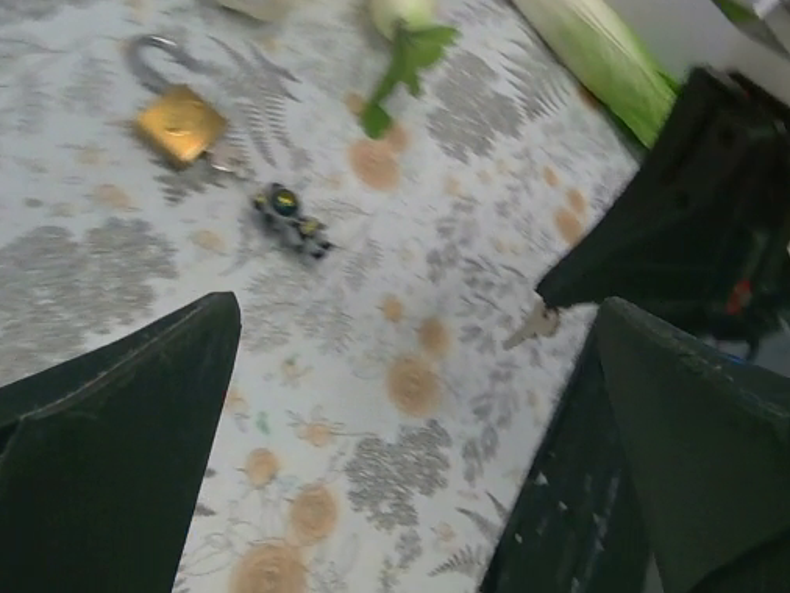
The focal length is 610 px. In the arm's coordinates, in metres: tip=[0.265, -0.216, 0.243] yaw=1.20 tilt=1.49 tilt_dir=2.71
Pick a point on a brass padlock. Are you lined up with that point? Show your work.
Brass padlock: at (178, 125)
Where the gripper would land if lowered straight down: (166, 473)
Error right in the image: about -0.044 m
Error up in the image: about 0.194 m
Image right, in the arm's axes = (cos(yaw), sin(yaw)) = (cos(1.20), sin(1.20)) = (0.362, 0.932)
Image up, in the arm's axes = (-sin(yaw), cos(yaw)) = (-0.932, 0.362)
Move = error right * image right + error up * image up = -0.044 * (0.362, 0.932) + 0.194 * (-0.932, 0.362) = (-0.197, 0.029) m
New position = tip + move = (0.265, -0.216) + (-0.197, 0.029) = (0.068, -0.187) m
Distance to move = sqrt((-0.197)^2 + 0.029^2) = 0.199 m
Lined up (within 0.02 m)? 0.199 >= 0.02, so no
